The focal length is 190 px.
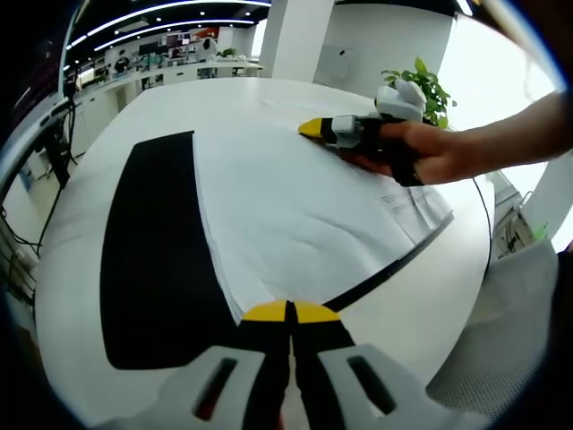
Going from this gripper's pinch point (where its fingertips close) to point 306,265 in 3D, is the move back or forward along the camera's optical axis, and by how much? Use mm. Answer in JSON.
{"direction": "forward", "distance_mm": 27}

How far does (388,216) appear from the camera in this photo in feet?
0.643

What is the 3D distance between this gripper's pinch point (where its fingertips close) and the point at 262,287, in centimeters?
2.5

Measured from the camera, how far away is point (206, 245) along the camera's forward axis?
140 millimetres

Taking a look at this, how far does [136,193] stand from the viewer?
0.160m

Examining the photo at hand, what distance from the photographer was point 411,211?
0.693 ft

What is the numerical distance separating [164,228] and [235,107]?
0.364 metres

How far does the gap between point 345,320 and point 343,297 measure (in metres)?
0.018

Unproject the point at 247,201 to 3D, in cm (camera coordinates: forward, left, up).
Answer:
(17.9, 4.0, 1.3)

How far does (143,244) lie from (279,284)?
0.121 metres

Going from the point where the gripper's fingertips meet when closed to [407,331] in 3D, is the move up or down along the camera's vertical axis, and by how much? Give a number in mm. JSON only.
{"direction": "down", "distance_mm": 41}

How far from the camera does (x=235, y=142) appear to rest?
0.254 meters

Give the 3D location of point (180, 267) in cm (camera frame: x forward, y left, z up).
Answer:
(12.2, 8.2, -4.0)

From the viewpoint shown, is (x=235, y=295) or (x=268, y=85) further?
(x=268, y=85)

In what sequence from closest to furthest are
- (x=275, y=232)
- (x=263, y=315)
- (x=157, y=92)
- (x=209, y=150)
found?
(x=263, y=315), (x=275, y=232), (x=209, y=150), (x=157, y=92)

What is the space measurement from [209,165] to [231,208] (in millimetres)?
80

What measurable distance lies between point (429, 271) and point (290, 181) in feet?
0.631

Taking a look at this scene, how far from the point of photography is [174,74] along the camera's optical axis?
1342 millimetres

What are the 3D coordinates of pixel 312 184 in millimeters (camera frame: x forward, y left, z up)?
(210, -26, 34)

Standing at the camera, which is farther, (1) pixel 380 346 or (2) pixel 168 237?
(2) pixel 168 237

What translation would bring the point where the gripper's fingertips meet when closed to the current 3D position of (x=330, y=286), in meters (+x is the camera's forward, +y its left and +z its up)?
(0.019, -0.029, 0.004)

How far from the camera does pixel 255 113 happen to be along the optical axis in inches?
14.31

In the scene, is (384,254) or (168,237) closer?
(168,237)

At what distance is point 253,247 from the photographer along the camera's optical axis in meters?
0.146

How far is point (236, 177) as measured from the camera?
0.200 meters

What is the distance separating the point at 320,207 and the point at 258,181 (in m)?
0.072

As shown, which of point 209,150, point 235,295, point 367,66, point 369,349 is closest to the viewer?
point 369,349
